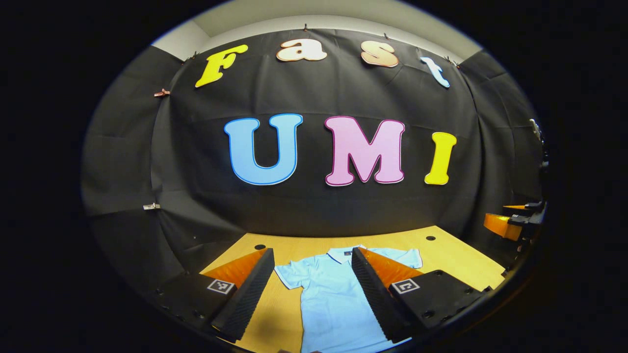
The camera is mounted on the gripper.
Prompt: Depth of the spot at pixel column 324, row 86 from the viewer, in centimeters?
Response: 56.1 cm, roughly.

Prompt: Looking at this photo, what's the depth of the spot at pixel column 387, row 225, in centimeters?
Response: Maybe 70.6 cm.

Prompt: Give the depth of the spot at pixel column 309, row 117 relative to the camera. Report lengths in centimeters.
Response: It's about 57.8 cm away.

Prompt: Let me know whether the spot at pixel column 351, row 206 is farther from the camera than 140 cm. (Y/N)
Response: N.

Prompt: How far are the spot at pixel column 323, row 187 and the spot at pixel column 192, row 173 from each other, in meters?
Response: Estimated: 0.620 m.

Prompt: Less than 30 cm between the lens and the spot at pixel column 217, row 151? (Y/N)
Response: N.

